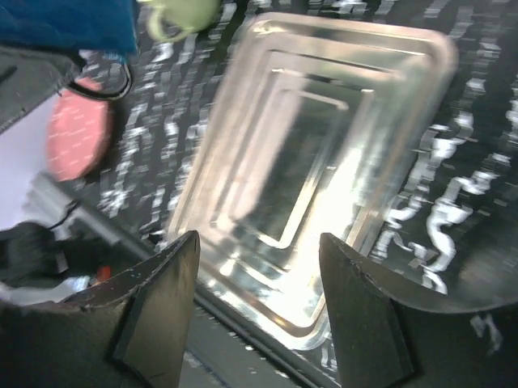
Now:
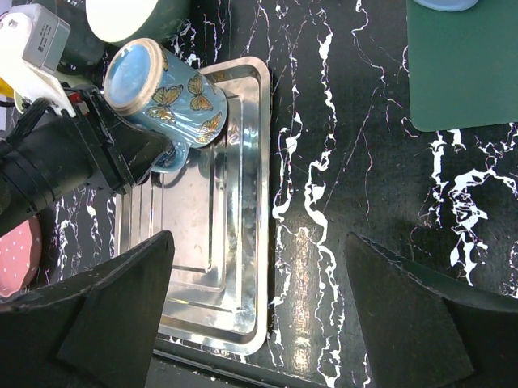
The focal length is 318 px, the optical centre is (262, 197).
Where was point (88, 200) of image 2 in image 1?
[172, 116]
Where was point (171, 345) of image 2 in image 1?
[215, 297]
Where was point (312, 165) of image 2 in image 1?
[456, 180]
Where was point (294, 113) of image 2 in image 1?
[462, 113]
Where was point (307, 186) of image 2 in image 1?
[443, 203]
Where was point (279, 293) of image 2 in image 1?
hidden
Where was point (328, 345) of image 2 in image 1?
hidden
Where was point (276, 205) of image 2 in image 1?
[394, 208]
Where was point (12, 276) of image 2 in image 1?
[69, 163]
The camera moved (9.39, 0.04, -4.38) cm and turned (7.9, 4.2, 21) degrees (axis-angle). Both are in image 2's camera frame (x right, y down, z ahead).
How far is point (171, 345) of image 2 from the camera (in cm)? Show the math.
Match in image 1: (215, 297)
Lens distortion: small
Without the rotation = (215, 297) rotated by (-7.9, -4.2, -21) degrees = (238, 364)
Parallax in x = 238 - 171 = 67 px
Pixels from centre = 238 - 262 = -24 px
Depth = (focal length × move right - pixels from centre × move ahead) / parallax = (318 × 9.39 - (-24) × (-4.38)) / 67 = (2986.02 - 105.12) / 67 = 2880.9 / 67 = 43.0 cm
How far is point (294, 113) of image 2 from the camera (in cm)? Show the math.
Match in image 1: (462, 113)
Lens distortion: small
Without the rotation = (462, 113) rotated by (-7.9, -4.2, -21) degrees = (393, 103)
Parallax in x = 393 - 294 = 99 px
Pixels from centre = 393 - 262 = 131 px
Depth = (focal length × move right - pixels from centre × move ahead) / parallax = (318 × 9.39 - 131 × (-4.38)) / 99 = (2986.02 - (-573.78)) / 99 = 3559.8 / 99 = 36.0 cm
